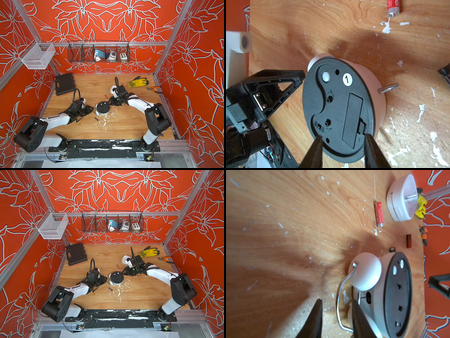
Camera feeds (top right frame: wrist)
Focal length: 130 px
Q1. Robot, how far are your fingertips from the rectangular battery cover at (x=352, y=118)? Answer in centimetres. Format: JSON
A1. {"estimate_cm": 4.2}

